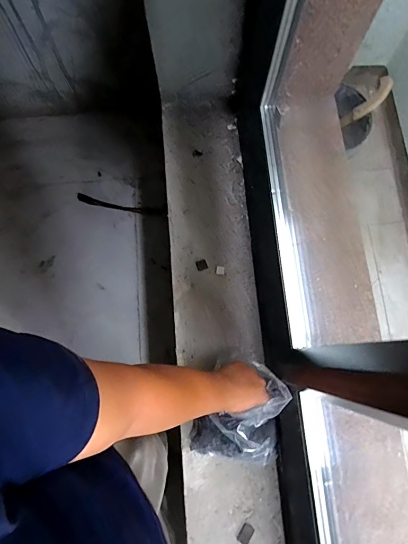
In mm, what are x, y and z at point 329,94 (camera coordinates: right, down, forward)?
(316, -449, 890)

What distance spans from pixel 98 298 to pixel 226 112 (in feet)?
2.89

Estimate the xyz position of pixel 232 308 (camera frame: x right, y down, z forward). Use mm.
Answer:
(63, 79, 773)

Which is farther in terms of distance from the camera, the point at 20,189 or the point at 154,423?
the point at 20,189

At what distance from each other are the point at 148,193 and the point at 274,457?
1165 mm

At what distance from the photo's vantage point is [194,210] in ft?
2.72

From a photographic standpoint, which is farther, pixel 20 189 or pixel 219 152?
pixel 20 189

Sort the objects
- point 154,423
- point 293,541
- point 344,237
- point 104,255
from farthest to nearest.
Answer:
point 104,255 > point 344,237 > point 293,541 > point 154,423

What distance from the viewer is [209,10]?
683 mm

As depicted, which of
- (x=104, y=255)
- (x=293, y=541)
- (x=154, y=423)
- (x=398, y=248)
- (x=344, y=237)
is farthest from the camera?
(x=398, y=248)

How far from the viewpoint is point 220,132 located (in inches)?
34.76

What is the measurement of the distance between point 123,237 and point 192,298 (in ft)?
2.58

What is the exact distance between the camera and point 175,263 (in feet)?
2.64

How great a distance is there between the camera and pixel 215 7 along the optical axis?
67.7cm

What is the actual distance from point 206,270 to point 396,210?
1259 millimetres

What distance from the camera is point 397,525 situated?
0.69m

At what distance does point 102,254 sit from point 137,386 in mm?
1164

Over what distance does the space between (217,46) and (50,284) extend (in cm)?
108.1

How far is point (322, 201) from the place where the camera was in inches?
32.17

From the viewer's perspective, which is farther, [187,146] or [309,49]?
[187,146]

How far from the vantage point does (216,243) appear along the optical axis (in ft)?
2.66

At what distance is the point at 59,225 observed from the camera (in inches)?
58.56

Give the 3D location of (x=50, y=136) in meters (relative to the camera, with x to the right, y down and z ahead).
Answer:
(-0.676, -0.600, 1.553)
